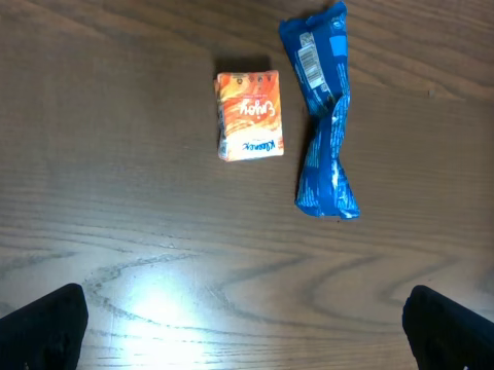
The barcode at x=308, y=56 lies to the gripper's right.
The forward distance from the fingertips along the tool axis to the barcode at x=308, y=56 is 24 centimetres.
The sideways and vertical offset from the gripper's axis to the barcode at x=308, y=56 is 6 centimetres right and 5 centimetres up.
